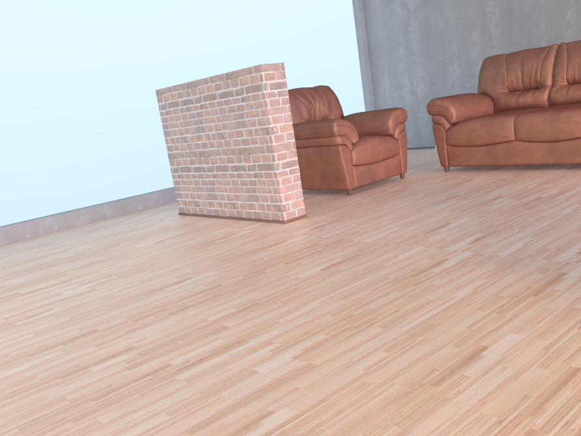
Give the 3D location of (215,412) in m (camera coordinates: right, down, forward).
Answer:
(-0.20, 0.52, 1.55)

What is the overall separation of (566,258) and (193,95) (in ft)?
9.80

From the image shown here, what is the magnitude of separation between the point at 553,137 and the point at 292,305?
299 centimetres

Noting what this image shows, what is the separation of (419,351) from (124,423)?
0.87 m

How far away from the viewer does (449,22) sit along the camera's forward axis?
6691mm

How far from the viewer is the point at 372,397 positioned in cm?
150

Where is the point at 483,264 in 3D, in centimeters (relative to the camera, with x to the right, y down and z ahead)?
(82, 20, 243)

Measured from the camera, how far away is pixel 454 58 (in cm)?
674

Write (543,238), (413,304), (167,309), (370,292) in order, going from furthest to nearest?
(543,238), (167,309), (370,292), (413,304)

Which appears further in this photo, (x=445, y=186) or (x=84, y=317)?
(x=445, y=186)

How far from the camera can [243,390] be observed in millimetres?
1650

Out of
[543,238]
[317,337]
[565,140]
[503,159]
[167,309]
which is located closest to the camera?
[317,337]

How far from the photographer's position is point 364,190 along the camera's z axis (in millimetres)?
4810

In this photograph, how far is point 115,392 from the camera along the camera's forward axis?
1765 millimetres

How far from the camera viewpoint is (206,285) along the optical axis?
2.76 m

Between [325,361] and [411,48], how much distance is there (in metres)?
6.12

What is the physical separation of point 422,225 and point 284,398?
1.94 metres

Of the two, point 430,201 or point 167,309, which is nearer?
point 167,309

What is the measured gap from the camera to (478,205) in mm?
3591

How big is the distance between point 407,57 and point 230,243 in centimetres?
462

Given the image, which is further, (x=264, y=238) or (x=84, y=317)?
(x=264, y=238)

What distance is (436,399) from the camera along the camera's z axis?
4.73ft

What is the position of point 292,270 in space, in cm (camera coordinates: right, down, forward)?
(1, 25, 278)
